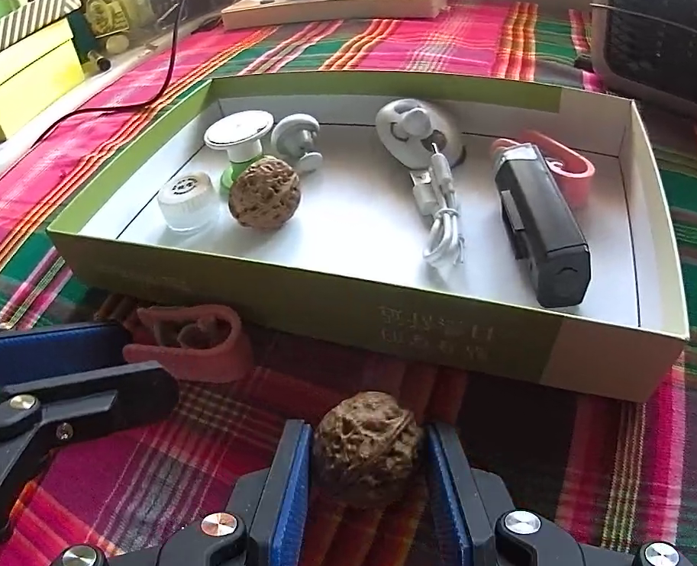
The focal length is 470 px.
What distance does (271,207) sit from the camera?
0.189 m

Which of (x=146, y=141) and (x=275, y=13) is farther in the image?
(x=275, y=13)

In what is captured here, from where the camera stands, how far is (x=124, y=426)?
117 mm

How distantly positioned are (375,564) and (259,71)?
36.2cm

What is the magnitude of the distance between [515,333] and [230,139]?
6.02 inches

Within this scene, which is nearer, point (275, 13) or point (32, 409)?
point (32, 409)

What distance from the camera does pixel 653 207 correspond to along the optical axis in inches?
5.75

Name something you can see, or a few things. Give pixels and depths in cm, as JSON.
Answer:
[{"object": "black bar", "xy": [540, 224], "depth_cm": 14.6}, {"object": "walnut", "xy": [265, 190], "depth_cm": 18.7}, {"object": "white jar", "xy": [189, 200], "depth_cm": 19.9}, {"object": "small heater", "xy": [676, 17], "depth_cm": 20.0}, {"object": "power strip", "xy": [336, 4], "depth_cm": 43.7}, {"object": "shallow green tray", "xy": [336, 303], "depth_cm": 13.8}]

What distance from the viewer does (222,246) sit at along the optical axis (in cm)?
20.1

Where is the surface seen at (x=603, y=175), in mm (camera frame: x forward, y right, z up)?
(200, 123, 54)

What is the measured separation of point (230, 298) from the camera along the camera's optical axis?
0.156 m

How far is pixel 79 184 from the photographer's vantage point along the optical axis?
28.1cm

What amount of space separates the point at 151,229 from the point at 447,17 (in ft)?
1.210

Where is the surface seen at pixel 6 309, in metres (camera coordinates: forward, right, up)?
(0.206, -0.186, -0.011)

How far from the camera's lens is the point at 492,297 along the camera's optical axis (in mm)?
161

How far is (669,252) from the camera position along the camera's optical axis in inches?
4.86

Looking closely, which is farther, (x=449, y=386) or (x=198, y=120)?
(x=198, y=120)

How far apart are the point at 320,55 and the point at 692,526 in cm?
39.2
